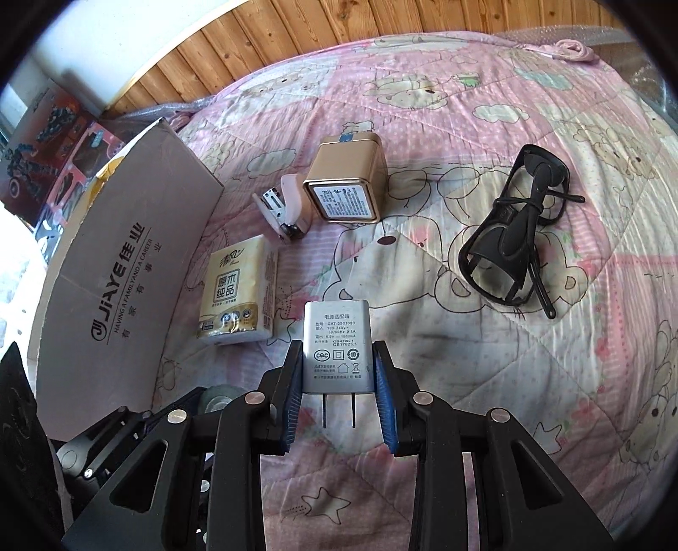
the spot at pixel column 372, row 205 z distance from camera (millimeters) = 173
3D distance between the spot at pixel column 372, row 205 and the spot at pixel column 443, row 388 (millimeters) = 124
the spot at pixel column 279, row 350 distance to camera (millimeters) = 168
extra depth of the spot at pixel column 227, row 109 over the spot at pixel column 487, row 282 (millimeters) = 291
